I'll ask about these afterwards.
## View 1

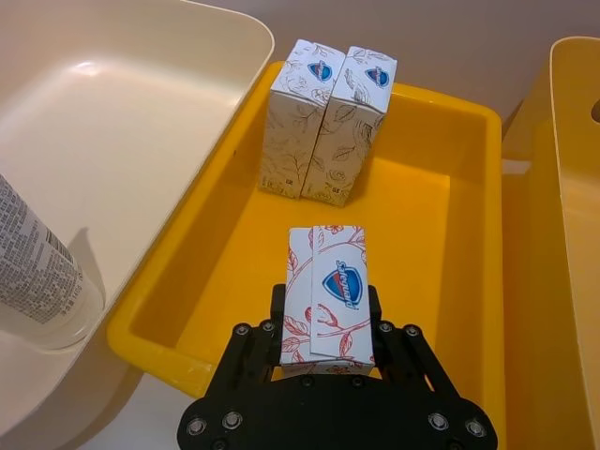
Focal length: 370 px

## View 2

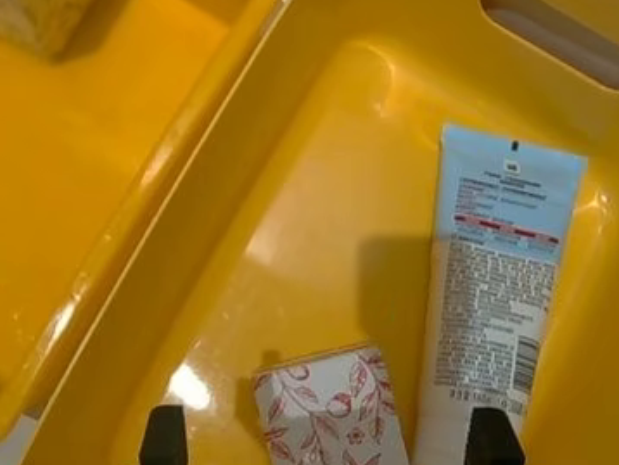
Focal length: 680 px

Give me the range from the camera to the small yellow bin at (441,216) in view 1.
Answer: 30.1cm from the camera.
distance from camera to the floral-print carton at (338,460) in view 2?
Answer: Estimated at 31.1cm.
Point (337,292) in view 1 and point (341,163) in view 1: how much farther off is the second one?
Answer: Around 10.8cm, I think.
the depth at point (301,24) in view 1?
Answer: 30.9cm.
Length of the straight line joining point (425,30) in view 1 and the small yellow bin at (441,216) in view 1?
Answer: About 14.5cm apart.
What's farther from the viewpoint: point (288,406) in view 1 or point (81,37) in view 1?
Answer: I think point (81,37) in view 1.
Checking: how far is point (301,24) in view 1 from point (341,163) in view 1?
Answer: It comes to 13.9cm.
